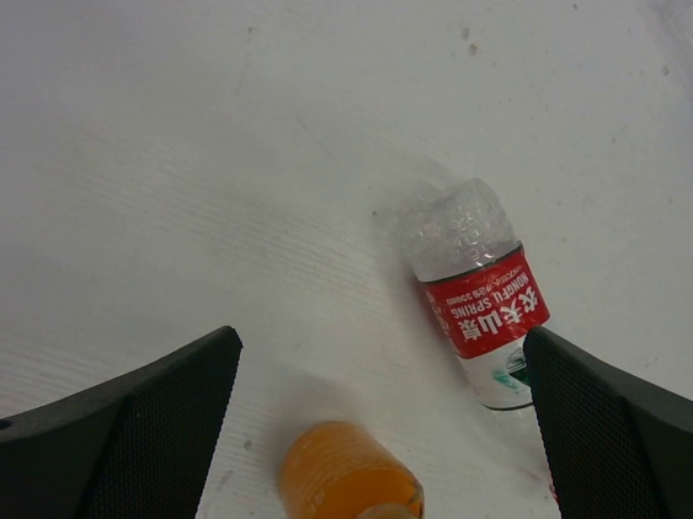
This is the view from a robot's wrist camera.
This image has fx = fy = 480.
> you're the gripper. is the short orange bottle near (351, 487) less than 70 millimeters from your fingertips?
nope
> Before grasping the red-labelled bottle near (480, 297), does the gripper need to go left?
nope
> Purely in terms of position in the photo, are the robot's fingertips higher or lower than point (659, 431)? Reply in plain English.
The robot's fingertips are higher in the photo.
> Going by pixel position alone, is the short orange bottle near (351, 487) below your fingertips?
Yep.
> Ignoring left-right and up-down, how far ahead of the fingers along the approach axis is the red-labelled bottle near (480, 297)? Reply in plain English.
Along the gripper's pointing direction, the red-labelled bottle near (480, 297) lies ahead of the fingertips by 8.6 centimeters.
